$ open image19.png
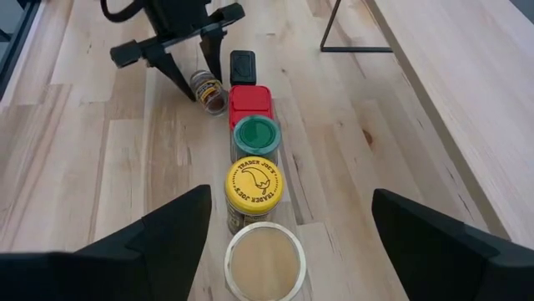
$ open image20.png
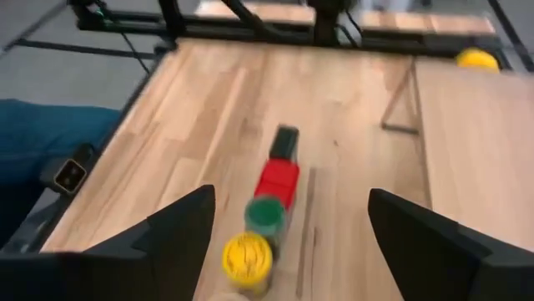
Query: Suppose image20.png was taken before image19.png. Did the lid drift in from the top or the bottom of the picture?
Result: the bottom
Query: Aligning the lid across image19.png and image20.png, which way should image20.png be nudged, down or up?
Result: up
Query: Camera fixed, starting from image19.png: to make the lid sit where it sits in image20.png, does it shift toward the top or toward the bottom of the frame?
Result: toward the bottom
